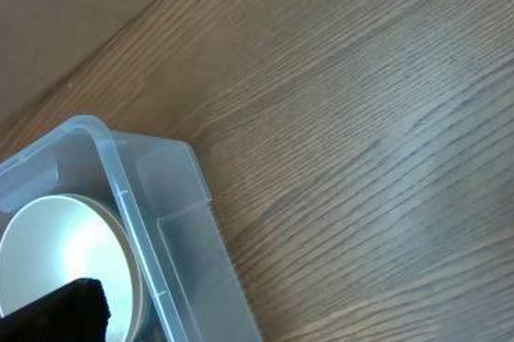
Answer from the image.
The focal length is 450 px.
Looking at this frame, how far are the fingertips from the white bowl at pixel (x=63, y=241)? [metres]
0.432 m
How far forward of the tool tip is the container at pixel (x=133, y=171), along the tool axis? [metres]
0.245 m
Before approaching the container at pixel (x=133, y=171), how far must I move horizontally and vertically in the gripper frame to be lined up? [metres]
0.146 m left, 0.101 m down
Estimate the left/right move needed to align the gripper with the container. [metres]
0.146 m left
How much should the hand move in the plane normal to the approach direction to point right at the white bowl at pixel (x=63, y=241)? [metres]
0.250 m left, 0.203 m down
